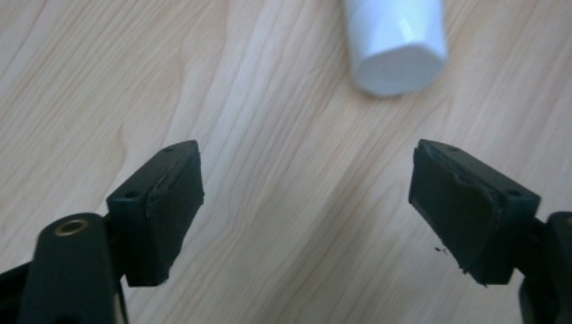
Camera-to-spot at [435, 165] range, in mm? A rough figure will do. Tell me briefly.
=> I'd say 87 mm.
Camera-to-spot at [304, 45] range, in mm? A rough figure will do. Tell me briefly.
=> I'd say 151 mm.
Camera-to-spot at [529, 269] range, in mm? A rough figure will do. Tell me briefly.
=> I'd say 65 mm.
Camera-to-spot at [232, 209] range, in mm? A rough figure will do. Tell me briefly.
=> I'd say 137 mm.
